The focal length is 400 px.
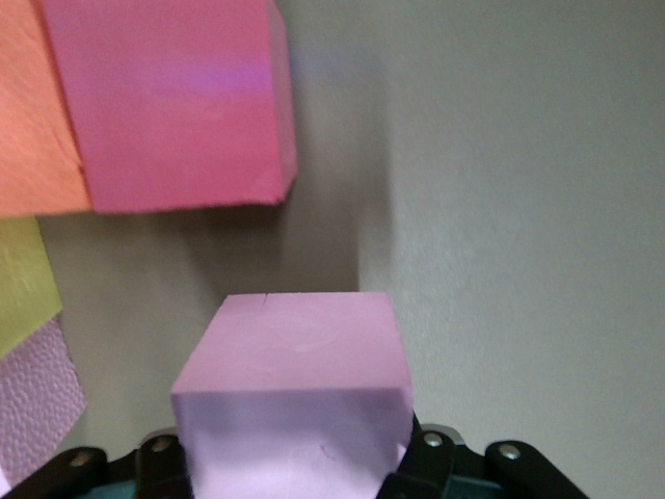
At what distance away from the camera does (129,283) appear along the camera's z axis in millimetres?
196

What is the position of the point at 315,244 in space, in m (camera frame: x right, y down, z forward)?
(-0.009, -0.003, 0.191)

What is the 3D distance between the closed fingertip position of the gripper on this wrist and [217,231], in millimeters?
85

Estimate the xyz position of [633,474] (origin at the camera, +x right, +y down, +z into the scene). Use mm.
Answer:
(179, 134, 239)

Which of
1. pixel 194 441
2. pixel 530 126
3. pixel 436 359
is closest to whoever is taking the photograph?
pixel 194 441

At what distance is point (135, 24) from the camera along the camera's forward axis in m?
0.11

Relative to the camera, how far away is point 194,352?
0.12m

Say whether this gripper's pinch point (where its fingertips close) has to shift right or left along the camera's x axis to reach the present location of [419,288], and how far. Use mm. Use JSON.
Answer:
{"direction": "right", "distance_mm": 52}

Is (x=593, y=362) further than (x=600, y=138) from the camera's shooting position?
Yes

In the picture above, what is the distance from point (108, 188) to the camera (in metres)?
0.12

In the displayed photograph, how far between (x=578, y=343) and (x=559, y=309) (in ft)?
0.08

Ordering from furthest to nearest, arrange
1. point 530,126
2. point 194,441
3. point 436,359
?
point 436,359 > point 530,126 > point 194,441

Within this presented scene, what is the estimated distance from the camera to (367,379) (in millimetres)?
106

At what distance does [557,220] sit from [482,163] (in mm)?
47

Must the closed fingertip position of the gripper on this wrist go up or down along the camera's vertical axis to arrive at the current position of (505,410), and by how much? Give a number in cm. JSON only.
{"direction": "down", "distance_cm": 2.9}

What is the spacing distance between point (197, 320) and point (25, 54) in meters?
0.13

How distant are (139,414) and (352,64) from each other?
8.31 inches

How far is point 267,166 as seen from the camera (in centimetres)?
11.9

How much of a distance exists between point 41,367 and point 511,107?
0.803 ft

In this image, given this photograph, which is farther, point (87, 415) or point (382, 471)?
point (87, 415)

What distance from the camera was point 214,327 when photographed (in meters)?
0.14

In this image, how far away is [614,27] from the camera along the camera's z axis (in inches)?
6.39

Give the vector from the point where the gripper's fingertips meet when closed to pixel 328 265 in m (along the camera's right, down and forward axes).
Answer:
(0.008, -0.053, 0.031)

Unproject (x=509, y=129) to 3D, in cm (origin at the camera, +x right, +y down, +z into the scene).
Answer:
(7.6, -5.3, 17.5)

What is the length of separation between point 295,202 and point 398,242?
52 millimetres

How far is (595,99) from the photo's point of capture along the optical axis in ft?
0.56
